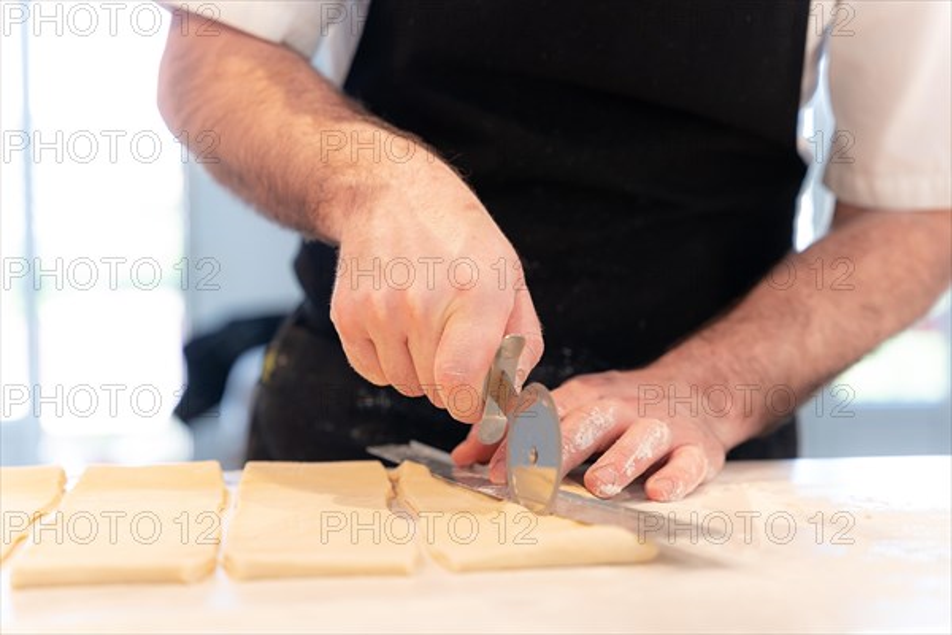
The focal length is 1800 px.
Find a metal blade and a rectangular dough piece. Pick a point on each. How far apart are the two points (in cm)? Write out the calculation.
Metal blade: pixel (560, 499), depth: about 76.0 cm
Rectangular dough piece: pixel (506, 529), depth: about 73.3 cm
Gap in the image plane: about 2.5 cm
Depth gap = 76.0 - 73.3 = 2.7 cm
Distance = sqrt(gap in the image plane^2 + depth gap^2) = sqrt(2.5^2 + 2.7^2) = 3.7 cm
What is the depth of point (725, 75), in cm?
93.0
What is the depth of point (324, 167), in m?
0.814
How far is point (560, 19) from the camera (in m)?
0.913
